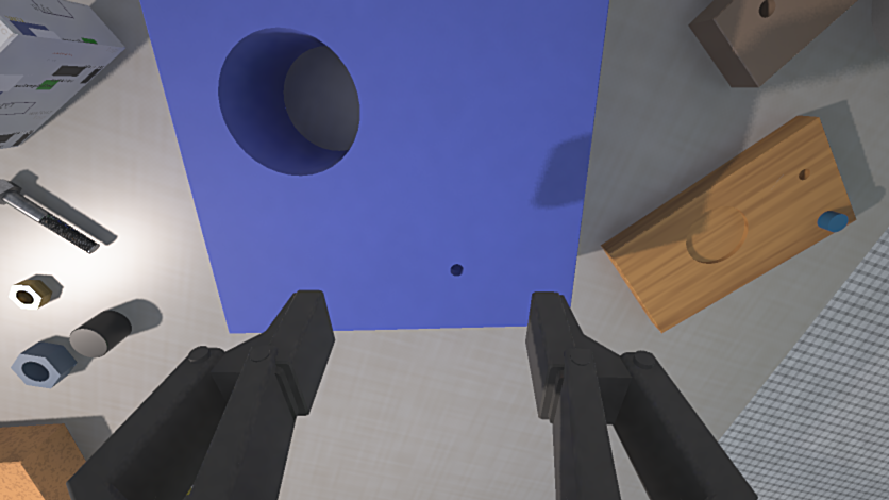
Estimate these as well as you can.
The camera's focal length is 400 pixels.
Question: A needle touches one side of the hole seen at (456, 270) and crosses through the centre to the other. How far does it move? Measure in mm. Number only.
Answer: 6

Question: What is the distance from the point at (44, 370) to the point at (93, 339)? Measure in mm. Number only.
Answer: 69

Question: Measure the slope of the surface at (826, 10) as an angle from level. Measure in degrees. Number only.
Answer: 0

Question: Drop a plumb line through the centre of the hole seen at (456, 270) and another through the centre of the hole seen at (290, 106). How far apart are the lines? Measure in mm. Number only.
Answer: 94

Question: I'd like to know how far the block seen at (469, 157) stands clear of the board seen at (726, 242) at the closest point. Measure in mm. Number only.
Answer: 39

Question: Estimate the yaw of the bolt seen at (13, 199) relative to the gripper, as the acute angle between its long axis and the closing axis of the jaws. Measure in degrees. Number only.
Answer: 43

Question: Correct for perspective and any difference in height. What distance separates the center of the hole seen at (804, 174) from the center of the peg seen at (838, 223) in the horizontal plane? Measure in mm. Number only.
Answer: 35

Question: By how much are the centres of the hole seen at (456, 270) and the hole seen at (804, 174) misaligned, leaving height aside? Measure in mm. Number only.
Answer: 199

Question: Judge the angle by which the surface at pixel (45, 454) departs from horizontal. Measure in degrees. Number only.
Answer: 90

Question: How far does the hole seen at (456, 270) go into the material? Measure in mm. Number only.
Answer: 6

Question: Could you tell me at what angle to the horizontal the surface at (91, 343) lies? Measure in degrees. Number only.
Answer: 0

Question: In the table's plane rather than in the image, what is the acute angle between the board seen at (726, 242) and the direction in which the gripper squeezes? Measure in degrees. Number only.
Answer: 37

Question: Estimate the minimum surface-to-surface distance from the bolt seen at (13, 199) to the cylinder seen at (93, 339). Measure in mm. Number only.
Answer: 42

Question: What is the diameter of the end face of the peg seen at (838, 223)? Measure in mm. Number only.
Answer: 11

